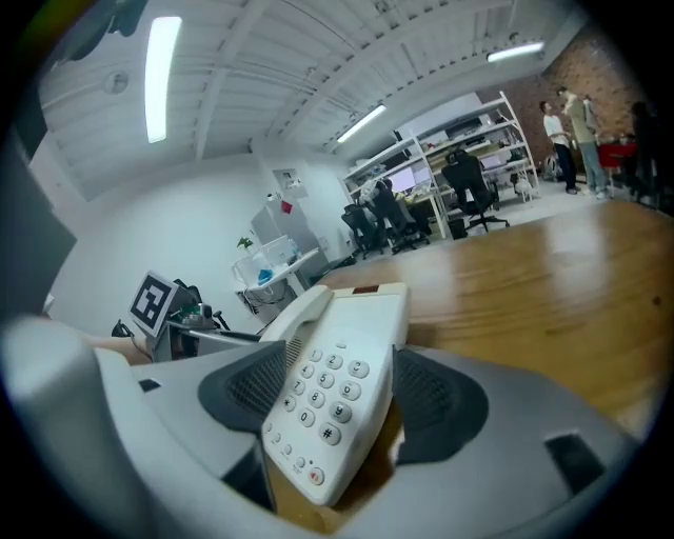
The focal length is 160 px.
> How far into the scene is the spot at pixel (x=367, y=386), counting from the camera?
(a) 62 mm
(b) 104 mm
b
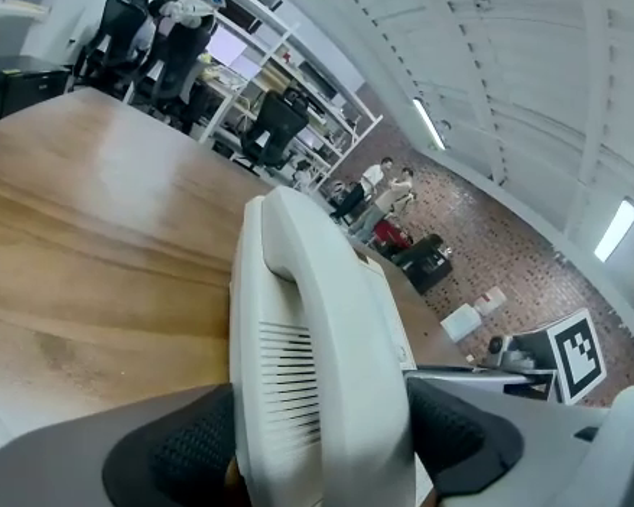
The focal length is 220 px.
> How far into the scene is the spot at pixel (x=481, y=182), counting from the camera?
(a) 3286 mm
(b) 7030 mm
a
